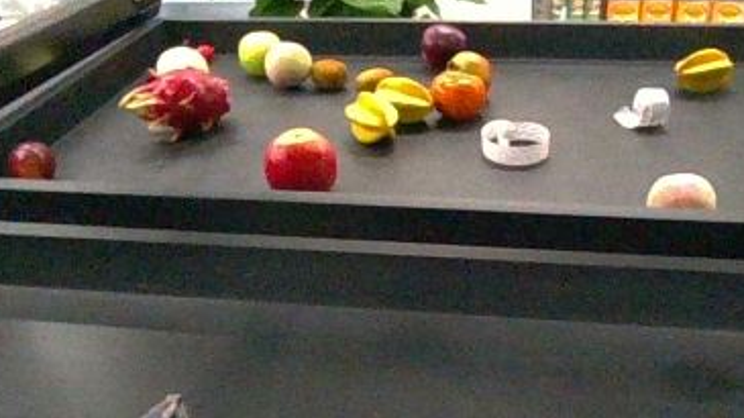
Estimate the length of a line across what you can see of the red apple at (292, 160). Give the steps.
Physical size ~ 9.4 cm
Edge pixels: (266, 160), (335, 160)
Size in pixels = 335 - 266 = 69 px
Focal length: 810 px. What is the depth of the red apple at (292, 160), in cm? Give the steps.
Distance from the camera = focal length * physical size / size in pixels = 810 * 9.4 / 69 = 110.3 cm
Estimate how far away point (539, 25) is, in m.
1.576
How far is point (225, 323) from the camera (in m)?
0.842
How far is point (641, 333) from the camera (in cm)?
80.6
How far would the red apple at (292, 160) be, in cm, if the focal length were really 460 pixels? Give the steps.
Distance from the camera = focal length * physical size / size in pixels = 460 * 9.4 / 69 = 62.7 cm
